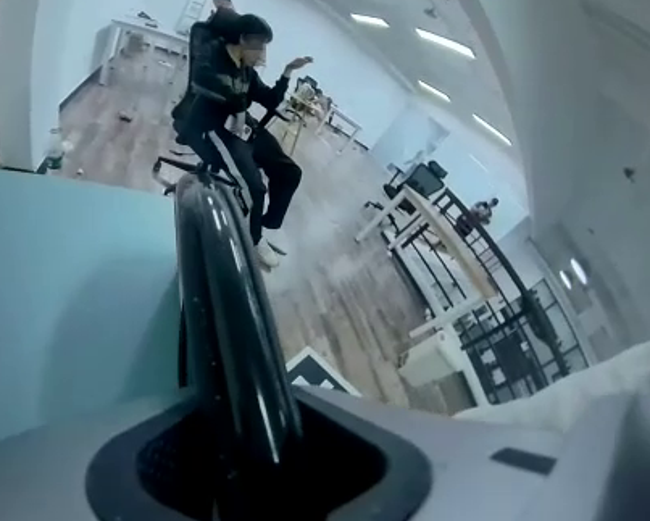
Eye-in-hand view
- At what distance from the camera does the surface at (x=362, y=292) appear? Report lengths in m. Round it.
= 2.13
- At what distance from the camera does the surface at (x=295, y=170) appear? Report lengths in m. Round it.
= 1.54
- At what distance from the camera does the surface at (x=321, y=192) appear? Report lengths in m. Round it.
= 3.08
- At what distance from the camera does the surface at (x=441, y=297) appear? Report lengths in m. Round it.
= 3.00
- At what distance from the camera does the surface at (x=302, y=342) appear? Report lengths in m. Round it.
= 1.36
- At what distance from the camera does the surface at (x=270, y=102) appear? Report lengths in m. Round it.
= 1.38
